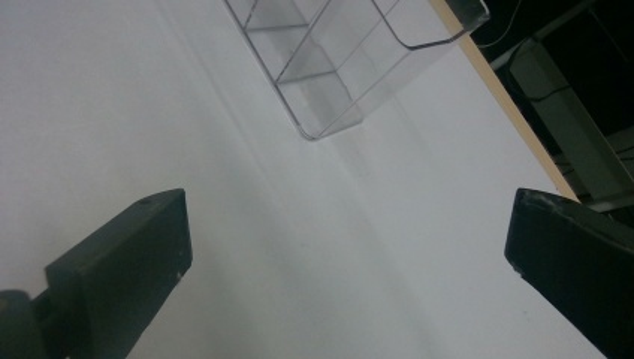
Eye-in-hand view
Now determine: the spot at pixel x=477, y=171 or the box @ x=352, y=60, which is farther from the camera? The spot at pixel x=477, y=171.
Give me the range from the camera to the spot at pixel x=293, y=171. Approximately 188 mm.
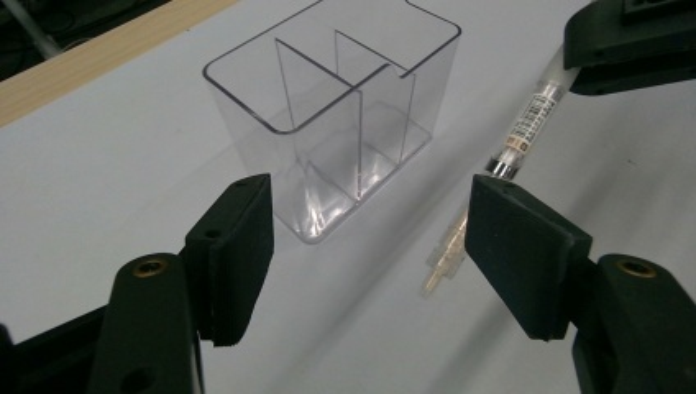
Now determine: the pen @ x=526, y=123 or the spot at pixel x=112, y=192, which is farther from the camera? The spot at pixel x=112, y=192.
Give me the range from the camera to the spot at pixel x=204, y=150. Approximately 266 mm.
